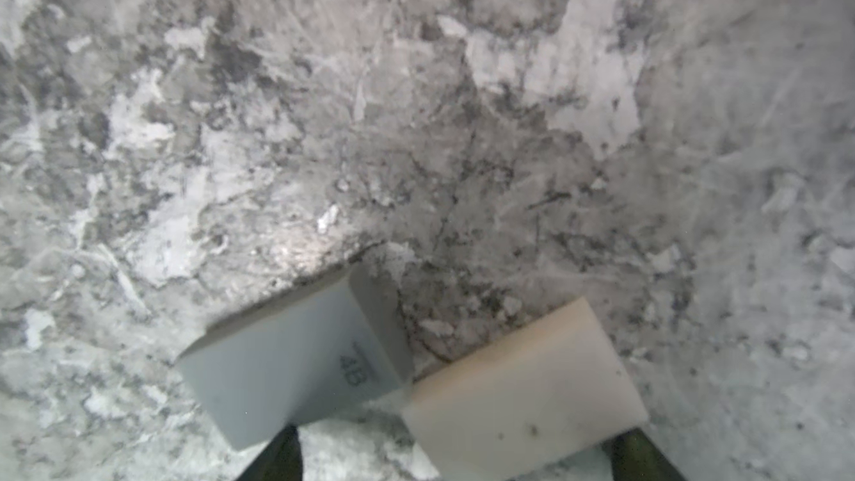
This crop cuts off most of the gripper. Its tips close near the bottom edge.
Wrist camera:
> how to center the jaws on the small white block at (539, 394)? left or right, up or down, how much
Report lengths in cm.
1.5 right, then 2.0 up
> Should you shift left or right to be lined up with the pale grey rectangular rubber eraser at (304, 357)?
left
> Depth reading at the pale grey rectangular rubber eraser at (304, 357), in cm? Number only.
8.8
